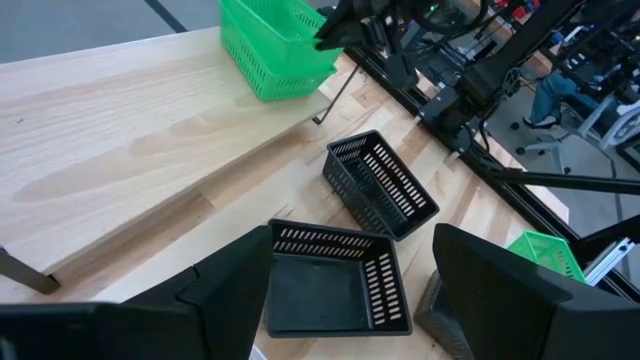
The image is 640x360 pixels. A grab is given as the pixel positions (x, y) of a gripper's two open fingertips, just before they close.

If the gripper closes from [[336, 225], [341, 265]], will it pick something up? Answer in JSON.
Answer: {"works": true}

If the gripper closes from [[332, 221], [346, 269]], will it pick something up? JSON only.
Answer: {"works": true}

